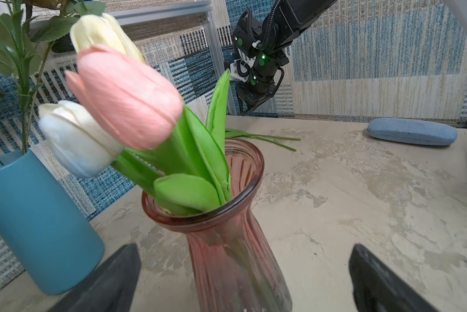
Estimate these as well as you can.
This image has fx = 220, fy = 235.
Input: In the camera view, does sliding the pink tulip at (135, 104) toward the blue vase mean moving it right or left?
Output: left
Input: Which statement about distance from the camera is true: the white tulip at (85, 149) is nearer or the blue vase is nearer?
Output: the white tulip is nearer
Input: Moving the pink tulip at (135, 104) and the blue vase only sideways so that one eclipses the other as seen from the camera, which does the eclipsing, the pink tulip at (135, 104) or the blue vase?
Output: the pink tulip
Input: If columns are counted from the image's right edge, is the pink tulip at (135, 104)'s column number minus the blue vase's positive or negative?
Output: negative
Input: Should someone behind the camera, looking the same way, grab the blue case at (422, 132) with their left or right hand to avoid reaching across their body?
Output: right
